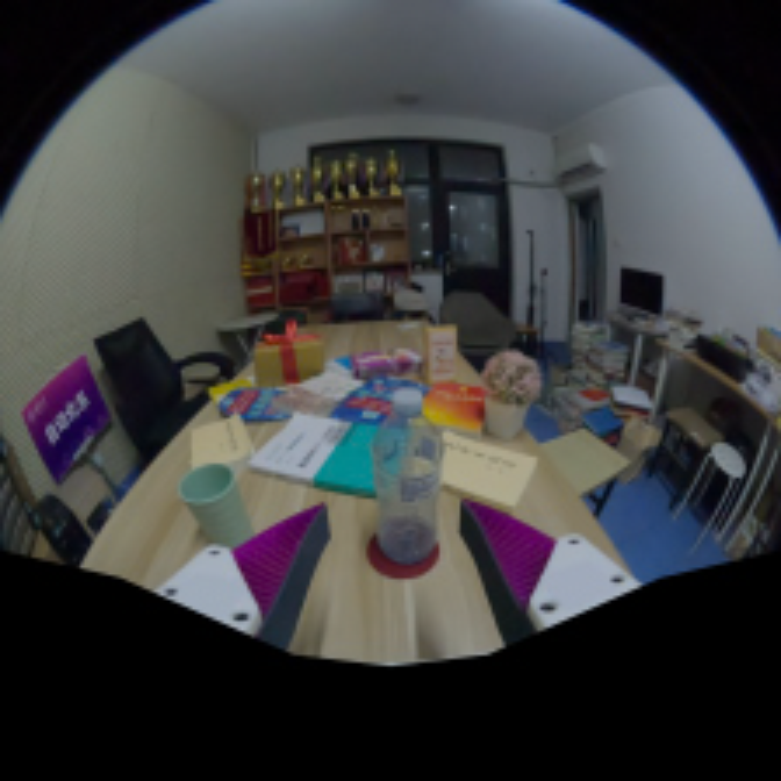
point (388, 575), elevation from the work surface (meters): 0.000
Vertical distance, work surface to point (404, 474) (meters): 0.144
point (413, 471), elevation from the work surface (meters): 0.148
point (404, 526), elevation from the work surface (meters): 0.074
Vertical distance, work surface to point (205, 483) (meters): 0.083
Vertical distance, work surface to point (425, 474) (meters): 0.143
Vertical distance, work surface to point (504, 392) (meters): 0.107
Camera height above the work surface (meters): 0.321
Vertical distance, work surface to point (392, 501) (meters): 0.108
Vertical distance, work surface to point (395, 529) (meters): 0.067
